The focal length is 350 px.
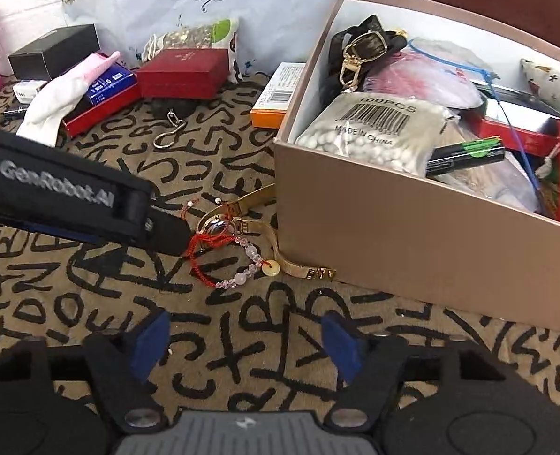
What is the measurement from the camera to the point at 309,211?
0.609 feet

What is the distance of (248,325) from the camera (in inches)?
8.57

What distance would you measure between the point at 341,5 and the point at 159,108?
211 millimetres

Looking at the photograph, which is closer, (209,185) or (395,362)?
(395,362)

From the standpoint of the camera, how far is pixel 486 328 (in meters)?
0.217

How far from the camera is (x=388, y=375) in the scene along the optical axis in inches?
2.83

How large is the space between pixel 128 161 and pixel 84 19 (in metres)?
0.289

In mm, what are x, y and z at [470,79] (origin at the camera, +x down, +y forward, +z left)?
(-121, 238, -159)

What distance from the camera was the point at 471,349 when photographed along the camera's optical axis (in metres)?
0.078

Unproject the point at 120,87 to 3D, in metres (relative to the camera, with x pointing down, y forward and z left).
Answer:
(-0.160, 0.341, 0.176)

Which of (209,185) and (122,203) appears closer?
(122,203)

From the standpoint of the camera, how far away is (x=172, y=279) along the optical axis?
0.775 ft

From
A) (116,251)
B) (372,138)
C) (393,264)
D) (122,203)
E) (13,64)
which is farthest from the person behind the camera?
(13,64)

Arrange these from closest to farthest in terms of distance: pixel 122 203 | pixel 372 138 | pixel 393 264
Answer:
pixel 122 203, pixel 372 138, pixel 393 264

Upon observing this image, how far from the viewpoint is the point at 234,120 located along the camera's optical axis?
33.7 centimetres

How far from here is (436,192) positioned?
5.59 inches

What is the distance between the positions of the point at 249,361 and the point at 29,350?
0.154m

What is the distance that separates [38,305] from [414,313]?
11.03 inches

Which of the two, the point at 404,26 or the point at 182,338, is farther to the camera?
the point at 404,26

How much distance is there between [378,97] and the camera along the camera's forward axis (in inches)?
7.89

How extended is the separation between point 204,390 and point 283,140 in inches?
5.92

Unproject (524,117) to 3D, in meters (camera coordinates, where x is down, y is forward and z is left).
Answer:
(-0.089, 0.224, -0.202)

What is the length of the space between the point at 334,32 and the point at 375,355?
0.272 m
